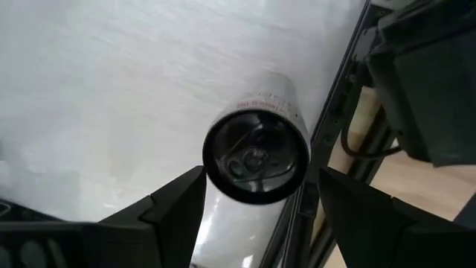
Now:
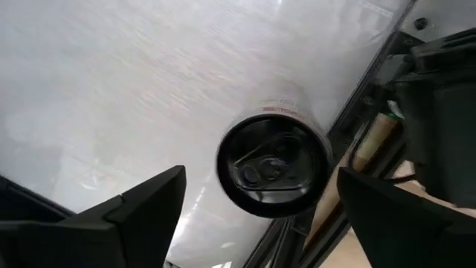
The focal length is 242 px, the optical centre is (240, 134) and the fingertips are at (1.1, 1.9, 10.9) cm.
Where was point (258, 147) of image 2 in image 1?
[239, 140]
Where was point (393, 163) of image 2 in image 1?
[387, 135]
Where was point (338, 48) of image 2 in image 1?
[318, 31]
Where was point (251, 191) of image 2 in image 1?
[240, 183]
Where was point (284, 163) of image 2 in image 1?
[265, 152]
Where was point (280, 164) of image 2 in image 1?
[261, 153]
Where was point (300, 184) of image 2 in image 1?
[284, 169]
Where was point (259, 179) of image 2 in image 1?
[245, 170]
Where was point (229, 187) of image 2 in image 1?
[220, 181]
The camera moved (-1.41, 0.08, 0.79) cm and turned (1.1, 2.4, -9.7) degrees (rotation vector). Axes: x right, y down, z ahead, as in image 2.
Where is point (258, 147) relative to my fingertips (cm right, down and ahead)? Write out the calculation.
Same point in image 1: (239, 140)
Lens distortion: small
With the camera's turn undone = (239, 140) rotated by (-1.1, -2.4, 9.7) degrees = (228, 144)
Parallax in x = 228 - 258 = -30 px
Pixels from centre = 228 - 240 = -12 px
Depth = (focal length · move right - pixels from centre · move ahead) / parallax = (242 · (-1.41) - (-12) · 0.79) / (-30) = (-341.22 - (-9.48)) / (-30) = -331.74 / (-30) = 11.1 cm
Right of the camera = (x - centre x) · depth / focal length = (258 - 240) · 11.1 / 242 = 0.8 cm
Down from the camera = (y - centre y) · depth / focal length = (147 - 134) · 11.1 / 242 = 0.6 cm
From the fingertips = (right, down, depth) - fingertips = (0.8, 0.6, 11.1) - (1.1, 1.9, 10.9) = (-0.3, -1.3, 0.2) cm
Would closing now pinch that exact spot? maybe
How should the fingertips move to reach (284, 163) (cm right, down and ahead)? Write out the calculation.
Same point in image 1: (265, 152)
Lens distortion: small
With the camera's turn undone = (265, 152) rotated by (-1.1, -2.4, 9.7) degrees = (251, 160)
Parallax in x = 251 - 284 = -33 px
Pixels from centre = 251 - 240 = 11 px
Depth = (focal length · move right - pixels from centre · move ahead) / parallax = (242 · (-1.41) - 11 · 0.79) / (-33) = (-341.22 - 8.69) / (-33) = -349.91 / (-33) = 10.6 cm
Right of the camera = (x - centre x) · depth / focal length = (284 - 240) · 10.6 / 242 = 1.9 cm
Down from the camera = (y - centre y) · depth / focal length = (163 - 134) · 10.6 / 242 = 1.3 cm
From the fingertips = (right, down, depth) - fingertips = (1.9, 1.3, 10.6) - (1.1, 1.9, 10.9) = (0.8, -0.6, -0.3) cm
Would closing now pinch that exact spot? yes
